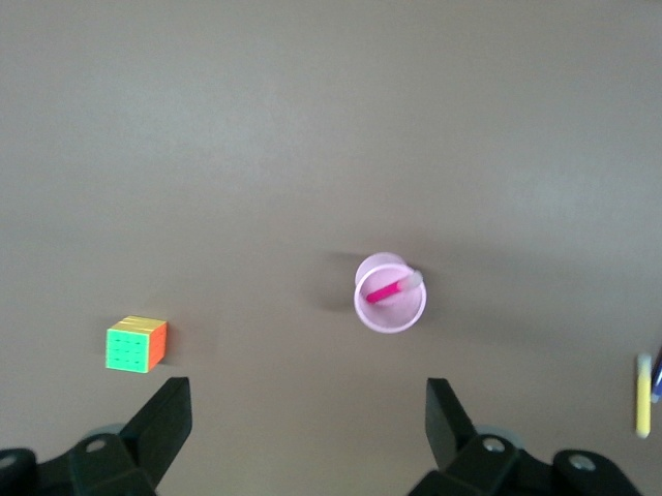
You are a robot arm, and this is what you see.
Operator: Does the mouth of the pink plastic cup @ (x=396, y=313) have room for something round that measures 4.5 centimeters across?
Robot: Yes.
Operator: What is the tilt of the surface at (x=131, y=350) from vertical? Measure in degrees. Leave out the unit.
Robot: 90
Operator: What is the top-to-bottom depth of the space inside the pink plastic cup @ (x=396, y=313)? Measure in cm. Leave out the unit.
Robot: 9.1
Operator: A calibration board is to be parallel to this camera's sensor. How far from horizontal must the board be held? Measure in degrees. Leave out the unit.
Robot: 9
